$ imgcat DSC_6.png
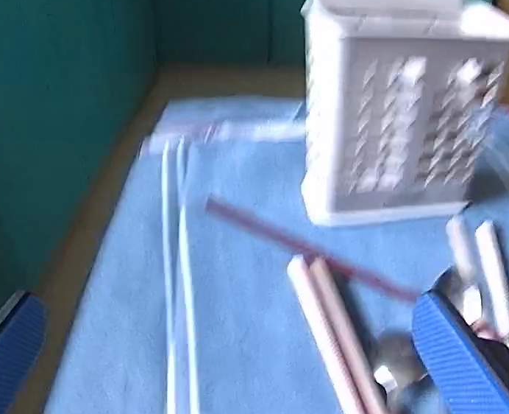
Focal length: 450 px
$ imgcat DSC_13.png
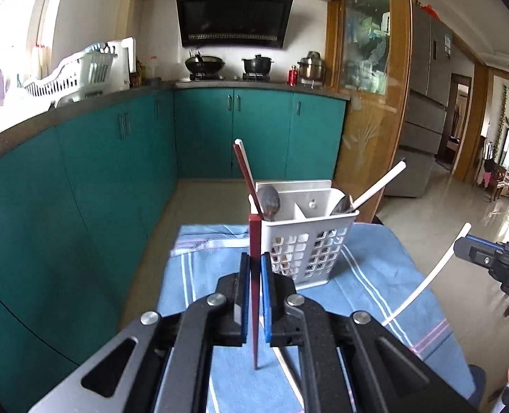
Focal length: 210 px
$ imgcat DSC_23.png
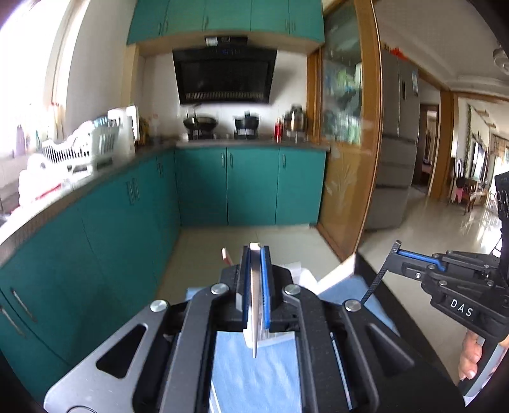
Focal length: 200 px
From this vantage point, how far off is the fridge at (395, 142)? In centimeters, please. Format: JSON {"answer_cm": 143.8}
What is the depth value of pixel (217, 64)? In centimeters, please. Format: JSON {"answer_cm": 139.6}
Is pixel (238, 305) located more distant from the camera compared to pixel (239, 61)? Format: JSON {"answer": false}
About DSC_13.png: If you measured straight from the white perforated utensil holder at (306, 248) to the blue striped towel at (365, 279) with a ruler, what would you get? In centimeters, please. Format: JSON {"answer_cm": 18.6}
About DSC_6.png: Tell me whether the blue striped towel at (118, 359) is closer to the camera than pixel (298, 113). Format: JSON {"answer": true}
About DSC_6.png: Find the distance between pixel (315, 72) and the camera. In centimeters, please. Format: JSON {"answer_cm": 30.3}
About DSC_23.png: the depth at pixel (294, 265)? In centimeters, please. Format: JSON {"answer_cm": 38.7}
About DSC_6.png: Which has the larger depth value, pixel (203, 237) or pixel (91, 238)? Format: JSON {"answer": "pixel (91, 238)"}
